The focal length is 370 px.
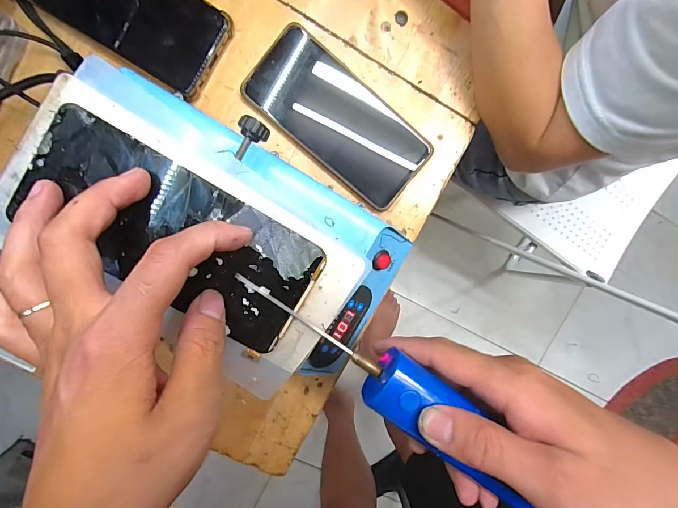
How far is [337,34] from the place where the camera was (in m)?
0.322

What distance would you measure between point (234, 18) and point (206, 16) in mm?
25

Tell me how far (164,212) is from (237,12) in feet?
0.700

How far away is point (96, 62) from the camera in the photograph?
0.189 m

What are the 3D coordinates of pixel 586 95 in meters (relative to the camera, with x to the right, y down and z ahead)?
(0.179, -0.115, 0.266)

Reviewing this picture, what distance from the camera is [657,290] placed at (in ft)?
3.551

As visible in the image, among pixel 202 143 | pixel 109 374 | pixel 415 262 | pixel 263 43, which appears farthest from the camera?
pixel 415 262

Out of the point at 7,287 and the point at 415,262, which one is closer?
the point at 7,287

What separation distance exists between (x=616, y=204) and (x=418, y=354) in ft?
2.159

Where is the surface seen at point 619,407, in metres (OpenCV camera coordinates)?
(0.888, 0.485, 1.161)

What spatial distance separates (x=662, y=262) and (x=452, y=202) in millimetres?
669

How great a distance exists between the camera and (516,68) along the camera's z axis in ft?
0.932

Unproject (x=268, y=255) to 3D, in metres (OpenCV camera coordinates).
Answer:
(-0.040, 0.001, 0.208)

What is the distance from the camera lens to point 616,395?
115.9 cm

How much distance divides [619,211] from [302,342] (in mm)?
711

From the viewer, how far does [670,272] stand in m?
1.088

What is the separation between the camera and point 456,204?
100.7 centimetres

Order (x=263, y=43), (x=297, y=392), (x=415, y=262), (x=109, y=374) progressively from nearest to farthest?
(x=109, y=374)
(x=263, y=43)
(x=297, y=392)
(x=415, y=262)

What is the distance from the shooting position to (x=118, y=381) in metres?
0.150

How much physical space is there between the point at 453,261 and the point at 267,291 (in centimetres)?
94.4

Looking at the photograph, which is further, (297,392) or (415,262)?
(415,262)

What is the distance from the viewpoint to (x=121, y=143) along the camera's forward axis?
0.194 m

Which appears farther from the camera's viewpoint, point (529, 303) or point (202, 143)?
point (529, 303)
